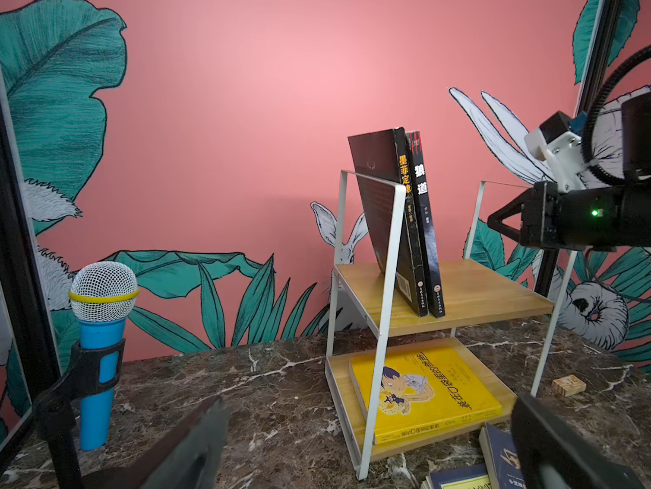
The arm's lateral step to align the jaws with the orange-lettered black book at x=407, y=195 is 5 cm right.
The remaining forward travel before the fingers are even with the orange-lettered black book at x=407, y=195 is 24 cm.
